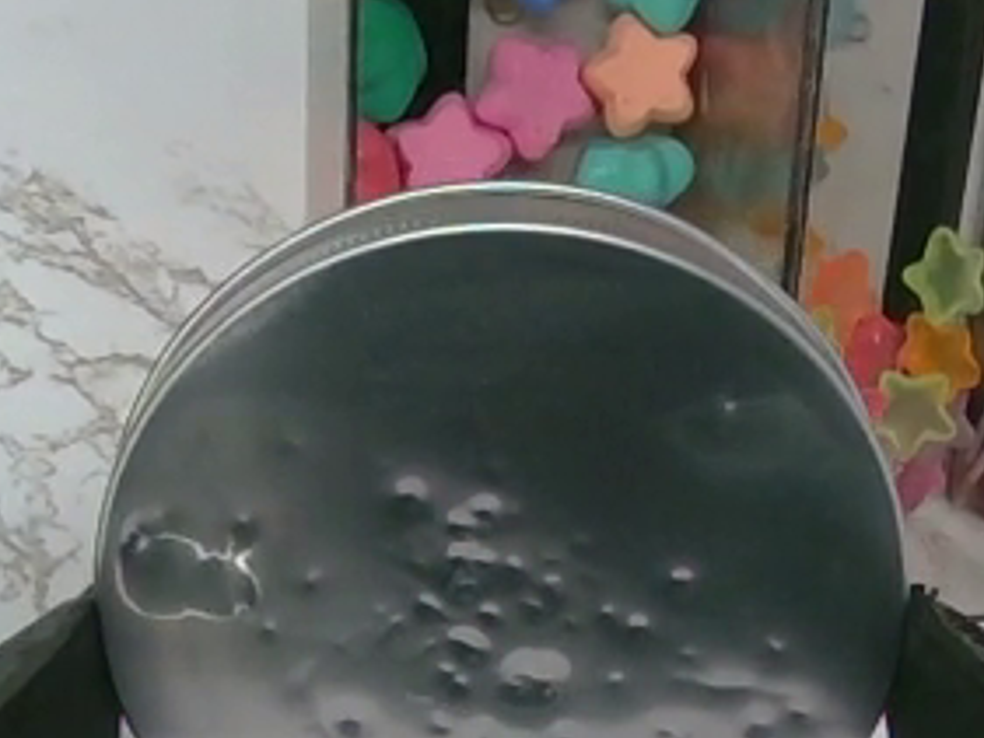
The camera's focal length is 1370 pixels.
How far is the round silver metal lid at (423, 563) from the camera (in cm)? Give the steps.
True size ≈ 7.9 cm
Edges: (103, 563), (901, 563)
Size in pixels = 901 − 103 = 798 px
Distance = focal length × true size ÷ size in pixels = 1370 × 7.9 ÷ 798 = 13.6 cm
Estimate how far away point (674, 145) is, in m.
0.273
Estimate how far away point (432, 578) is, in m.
0.135
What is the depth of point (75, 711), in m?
0.128
